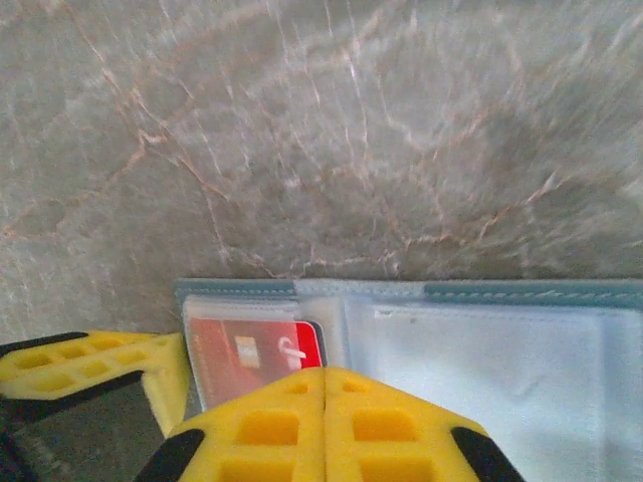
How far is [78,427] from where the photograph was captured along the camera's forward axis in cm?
10.8

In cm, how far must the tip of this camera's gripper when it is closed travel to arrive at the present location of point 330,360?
3.0

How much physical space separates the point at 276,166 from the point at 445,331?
0.229 ft

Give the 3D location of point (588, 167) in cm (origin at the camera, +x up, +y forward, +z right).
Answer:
(1.6, 8.6, 5.8)

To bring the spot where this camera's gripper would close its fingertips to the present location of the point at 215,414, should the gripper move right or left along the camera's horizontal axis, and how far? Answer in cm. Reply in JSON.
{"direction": "left", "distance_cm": 2.0}

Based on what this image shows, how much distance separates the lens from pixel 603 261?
0.089 metres

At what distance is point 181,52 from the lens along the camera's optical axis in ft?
0.426

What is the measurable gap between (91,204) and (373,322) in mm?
135

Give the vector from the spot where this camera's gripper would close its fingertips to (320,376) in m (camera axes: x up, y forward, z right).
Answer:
(0.006, -0.009, -0.001)

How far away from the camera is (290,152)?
12.0 cm

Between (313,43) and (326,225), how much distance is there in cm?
5.1

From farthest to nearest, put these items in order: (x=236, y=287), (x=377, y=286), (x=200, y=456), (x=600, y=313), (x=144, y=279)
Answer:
1. (x=144, y=279)
2. (x=236, y=287)
3. (x=377, y=286)
4. (x=600, y=313)
5. (x=200, y=456)

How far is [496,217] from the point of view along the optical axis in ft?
0.318

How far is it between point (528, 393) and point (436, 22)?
0.095 m

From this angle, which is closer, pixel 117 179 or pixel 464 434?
pixel 464 434

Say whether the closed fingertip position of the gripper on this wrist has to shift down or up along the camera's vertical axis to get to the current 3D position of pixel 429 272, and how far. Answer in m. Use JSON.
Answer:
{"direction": "up", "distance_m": 0.026}

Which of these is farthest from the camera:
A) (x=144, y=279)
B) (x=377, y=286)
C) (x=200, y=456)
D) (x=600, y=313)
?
(x=144, y=279)

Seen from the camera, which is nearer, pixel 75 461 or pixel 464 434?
pixel 464 434

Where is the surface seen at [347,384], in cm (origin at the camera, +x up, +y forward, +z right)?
(-3.1, 8.2, 0.4)

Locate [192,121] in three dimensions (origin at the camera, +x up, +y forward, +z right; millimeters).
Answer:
(40, 135, -46)

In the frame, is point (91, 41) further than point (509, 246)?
Yes

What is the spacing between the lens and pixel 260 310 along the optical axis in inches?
4.98

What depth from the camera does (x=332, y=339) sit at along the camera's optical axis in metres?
0.122

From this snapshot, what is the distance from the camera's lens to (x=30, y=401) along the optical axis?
0.107 meters

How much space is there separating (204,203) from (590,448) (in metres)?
0.134

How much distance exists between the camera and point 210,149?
0.439 feet

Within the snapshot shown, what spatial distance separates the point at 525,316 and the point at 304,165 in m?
0.073
